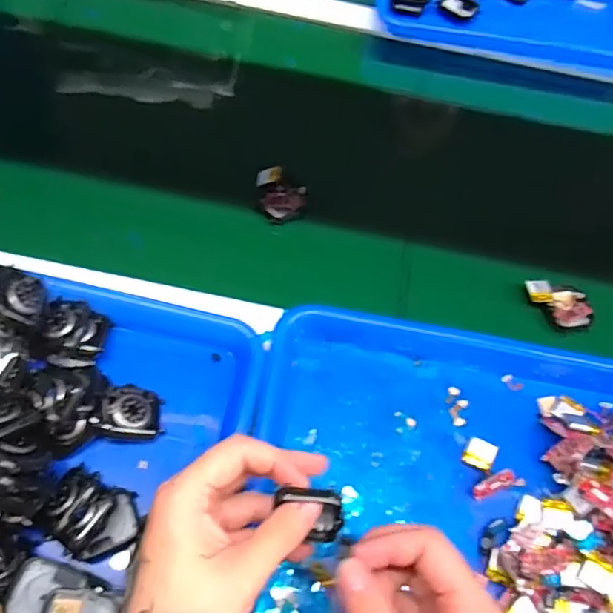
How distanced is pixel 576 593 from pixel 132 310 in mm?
369

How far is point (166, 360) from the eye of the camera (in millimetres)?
425

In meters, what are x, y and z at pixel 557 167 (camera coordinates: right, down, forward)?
(0.623, -0.345, 1.453)

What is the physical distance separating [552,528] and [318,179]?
1.059 m

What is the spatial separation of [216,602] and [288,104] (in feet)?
3.860

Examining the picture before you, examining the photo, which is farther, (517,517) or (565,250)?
(565,250)

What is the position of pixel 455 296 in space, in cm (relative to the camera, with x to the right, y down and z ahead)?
(13.6, -0.8, 52.3)

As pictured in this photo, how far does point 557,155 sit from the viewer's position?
1.443 metres

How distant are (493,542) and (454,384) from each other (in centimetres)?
11.8

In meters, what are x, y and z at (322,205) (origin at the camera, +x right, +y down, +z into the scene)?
(0.034, -0.238, 1.342)

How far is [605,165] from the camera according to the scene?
140.3 cm

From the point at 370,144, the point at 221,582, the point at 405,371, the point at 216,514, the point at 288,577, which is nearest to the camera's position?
the point at 221,582

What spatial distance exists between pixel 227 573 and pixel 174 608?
0.028 meters

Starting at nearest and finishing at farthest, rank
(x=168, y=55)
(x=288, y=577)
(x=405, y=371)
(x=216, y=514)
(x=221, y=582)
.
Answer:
(x=221, y=582) < (x=216, y=514) < (x=288, y=577) < (x=405, y=371) < (x=168, y=55)

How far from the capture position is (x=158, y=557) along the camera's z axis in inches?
10.02

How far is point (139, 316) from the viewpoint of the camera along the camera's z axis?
42.8 centimetres

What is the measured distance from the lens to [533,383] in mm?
457

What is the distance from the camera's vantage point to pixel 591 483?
0.389m

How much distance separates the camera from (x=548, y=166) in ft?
4.792

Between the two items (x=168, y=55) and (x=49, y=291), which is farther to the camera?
(x=168, y=55)

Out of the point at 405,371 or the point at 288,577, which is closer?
the point at 288,577

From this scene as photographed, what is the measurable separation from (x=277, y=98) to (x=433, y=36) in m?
0.650

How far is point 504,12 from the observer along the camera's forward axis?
0.684m
